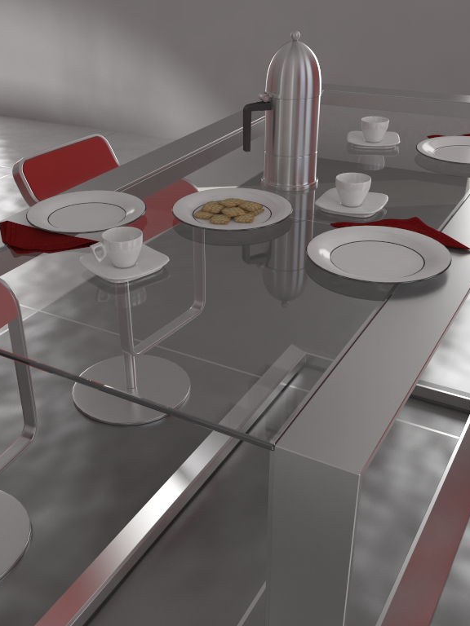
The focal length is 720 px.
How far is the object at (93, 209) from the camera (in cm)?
131.4
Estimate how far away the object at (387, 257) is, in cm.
111.2
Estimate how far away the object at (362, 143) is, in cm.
167.9
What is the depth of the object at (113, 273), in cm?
112.1
